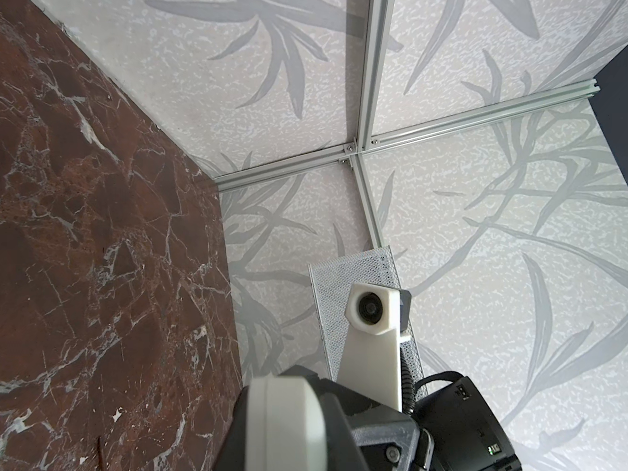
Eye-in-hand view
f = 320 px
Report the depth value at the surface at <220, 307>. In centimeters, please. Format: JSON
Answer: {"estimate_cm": 64.8}
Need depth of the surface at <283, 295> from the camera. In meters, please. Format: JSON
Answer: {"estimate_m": 0.791}
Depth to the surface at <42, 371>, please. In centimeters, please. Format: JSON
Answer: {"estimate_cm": 24.5}
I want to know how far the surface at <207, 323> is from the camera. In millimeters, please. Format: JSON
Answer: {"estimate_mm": 576}
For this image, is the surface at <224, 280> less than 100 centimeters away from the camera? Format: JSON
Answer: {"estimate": true}
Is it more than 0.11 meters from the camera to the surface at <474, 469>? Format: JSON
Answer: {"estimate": true}
